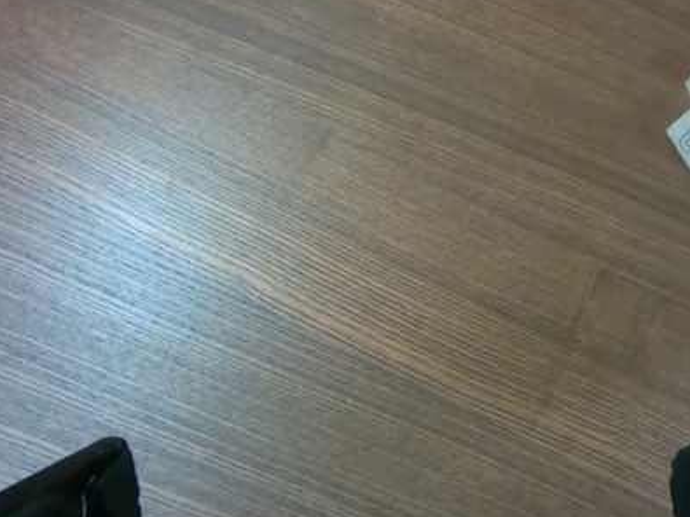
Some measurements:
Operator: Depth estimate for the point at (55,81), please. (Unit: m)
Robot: Estimated at 0.31 m.
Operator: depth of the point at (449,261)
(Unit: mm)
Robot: It's about 291 mm away.
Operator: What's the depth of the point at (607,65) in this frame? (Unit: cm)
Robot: The camera is 33 cm from the point at (607,65).
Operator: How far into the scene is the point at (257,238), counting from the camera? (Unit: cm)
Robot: I'd say 29 cm.
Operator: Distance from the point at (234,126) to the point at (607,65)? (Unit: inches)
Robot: Roughly 9 in in a straight line.
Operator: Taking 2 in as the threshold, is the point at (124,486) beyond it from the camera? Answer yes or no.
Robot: yes
